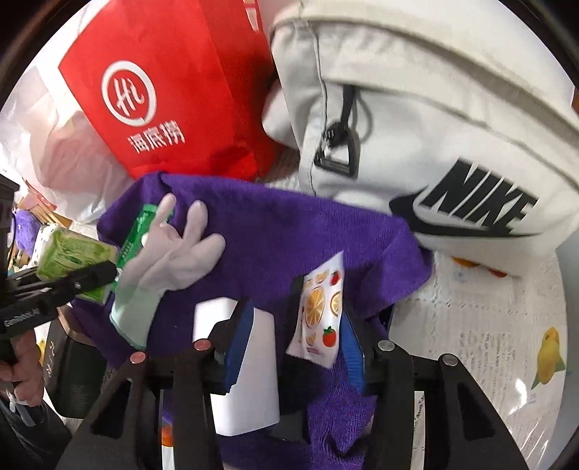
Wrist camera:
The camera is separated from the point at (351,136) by 13.0 centimeters.
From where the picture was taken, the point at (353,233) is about 17.1 centimeters away.
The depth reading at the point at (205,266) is 18.7 centimeters.
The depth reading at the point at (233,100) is 15.7 centimeters.
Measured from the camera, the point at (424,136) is 10.2 centimeters away.
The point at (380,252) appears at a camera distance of 16.0 centimeters.
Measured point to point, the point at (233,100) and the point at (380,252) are 17.5 centimeters apart.
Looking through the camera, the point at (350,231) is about 17.2 centimeters away.
